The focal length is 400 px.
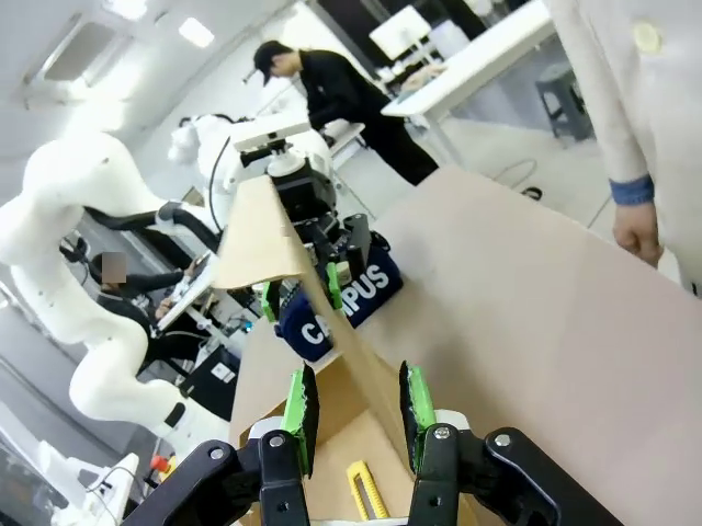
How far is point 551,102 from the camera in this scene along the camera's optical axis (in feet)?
7.235

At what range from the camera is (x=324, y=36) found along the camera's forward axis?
192.86 inches

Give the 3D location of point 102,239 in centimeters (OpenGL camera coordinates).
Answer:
(-307.0, 41.1, -429.0)

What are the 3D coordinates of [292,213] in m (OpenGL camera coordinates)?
(-0.060, 0.060, -0.402)

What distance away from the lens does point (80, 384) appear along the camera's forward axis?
0.592 m

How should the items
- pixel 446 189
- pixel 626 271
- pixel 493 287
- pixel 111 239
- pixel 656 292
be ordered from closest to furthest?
pixel 656 292 → pixel 626 271 → pixel 493 287 → pixel 446 189 → pixel 111 239

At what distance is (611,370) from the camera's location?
27.0 centimetres

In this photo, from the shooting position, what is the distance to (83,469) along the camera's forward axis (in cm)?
87.5

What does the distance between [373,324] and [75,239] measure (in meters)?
2.054

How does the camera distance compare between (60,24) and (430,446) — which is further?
(60,24)

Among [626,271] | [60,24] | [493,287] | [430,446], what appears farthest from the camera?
[60,24]

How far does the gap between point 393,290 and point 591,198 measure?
158.0 cm

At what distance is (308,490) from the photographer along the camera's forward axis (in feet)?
1.315

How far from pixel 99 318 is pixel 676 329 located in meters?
0.910

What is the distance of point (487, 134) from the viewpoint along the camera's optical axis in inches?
119.91

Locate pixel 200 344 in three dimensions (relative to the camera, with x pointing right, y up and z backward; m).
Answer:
(-0.916, -0.437, -2.294)

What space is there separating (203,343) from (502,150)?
239.0 cm

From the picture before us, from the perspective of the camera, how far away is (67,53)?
1.805 m

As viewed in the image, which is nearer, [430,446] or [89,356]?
[430,446]

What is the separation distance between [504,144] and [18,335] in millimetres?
4155

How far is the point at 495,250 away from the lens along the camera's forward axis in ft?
1.627

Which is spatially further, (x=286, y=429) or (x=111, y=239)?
(x=111, y=239)

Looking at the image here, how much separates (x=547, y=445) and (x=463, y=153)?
3097mm
